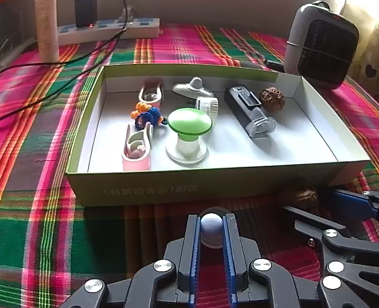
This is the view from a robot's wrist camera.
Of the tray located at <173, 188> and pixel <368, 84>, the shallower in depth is the tray located at <173, 188>.
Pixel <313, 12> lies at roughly twenty-four centimetres from the camera.
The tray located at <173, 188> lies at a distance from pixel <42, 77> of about twenty-seven centimetres.
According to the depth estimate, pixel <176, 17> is fifty centimetres from the camera.
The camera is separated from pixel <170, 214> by fifteen centimetres.
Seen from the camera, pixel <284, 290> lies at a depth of six centimetres.
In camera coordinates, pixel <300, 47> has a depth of twenty-eight centimetres.
